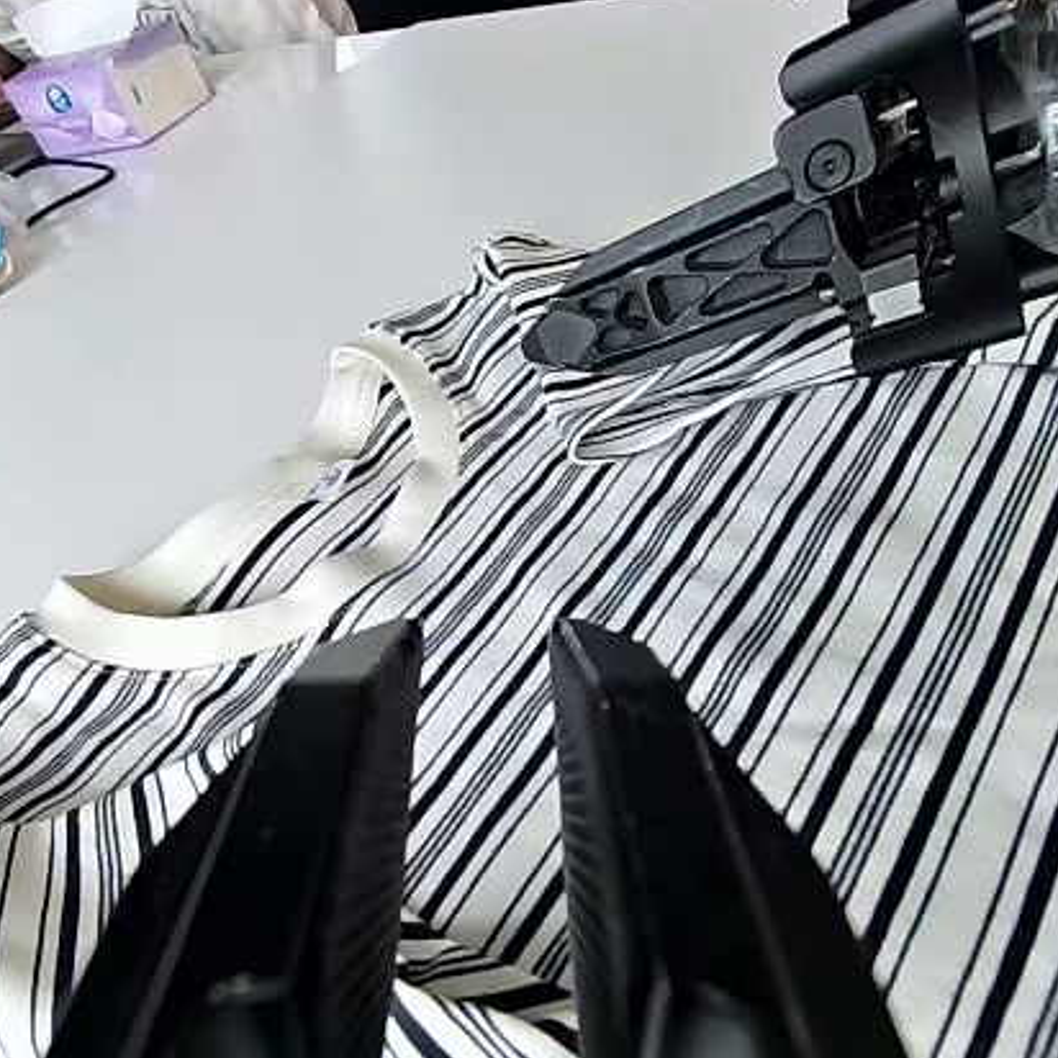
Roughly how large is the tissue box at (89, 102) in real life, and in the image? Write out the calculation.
Actual span ≈ 15.1 cm
Opposite edges: (27, 122), (196, 69)
Span in pixels = √((196 - 27)² + (122 - 69)²) = 177 px
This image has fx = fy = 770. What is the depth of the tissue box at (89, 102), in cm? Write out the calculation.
Depth = focal length · actual span / span in pixels = 770 · 15.1 / 177 = 65.7 cm
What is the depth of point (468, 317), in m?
0.300
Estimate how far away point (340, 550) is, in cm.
23.5
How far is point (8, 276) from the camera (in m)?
0.496
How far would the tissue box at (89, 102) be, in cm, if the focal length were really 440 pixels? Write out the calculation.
Depth = focal length · actual span / span in pixels = 440 · 15.1 / 177 = 37.5 cm
